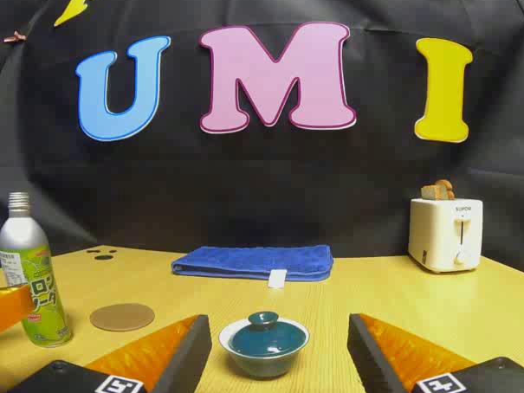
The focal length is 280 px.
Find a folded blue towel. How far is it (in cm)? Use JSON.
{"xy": [252, 262], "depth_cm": 61.5}
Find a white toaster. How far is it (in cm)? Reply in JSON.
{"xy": [447, 234], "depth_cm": 48.5}
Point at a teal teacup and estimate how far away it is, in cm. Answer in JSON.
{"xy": [265, 344], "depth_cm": 20.6}
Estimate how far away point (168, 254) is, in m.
0.75
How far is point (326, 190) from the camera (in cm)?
68.6
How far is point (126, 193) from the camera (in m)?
0.73
